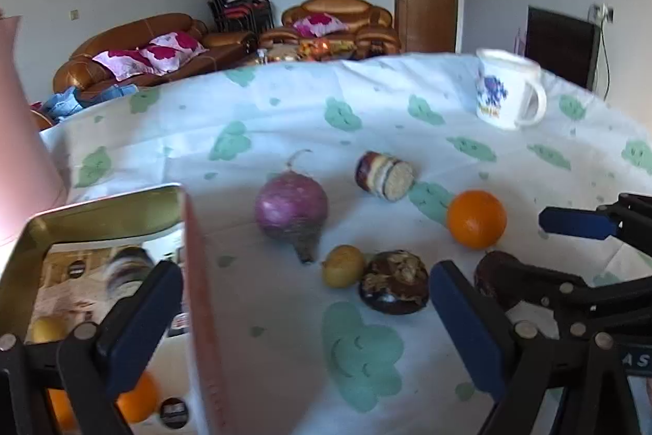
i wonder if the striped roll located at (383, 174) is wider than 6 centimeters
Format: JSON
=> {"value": false}
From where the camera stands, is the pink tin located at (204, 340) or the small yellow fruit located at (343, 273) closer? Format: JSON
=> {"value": "pink tin"}
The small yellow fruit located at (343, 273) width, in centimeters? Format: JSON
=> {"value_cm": 2.6}
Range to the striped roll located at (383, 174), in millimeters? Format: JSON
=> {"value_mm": 250}
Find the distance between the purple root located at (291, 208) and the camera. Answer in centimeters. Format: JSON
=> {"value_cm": 20.4}
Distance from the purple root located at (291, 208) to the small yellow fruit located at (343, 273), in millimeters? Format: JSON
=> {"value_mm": 53}
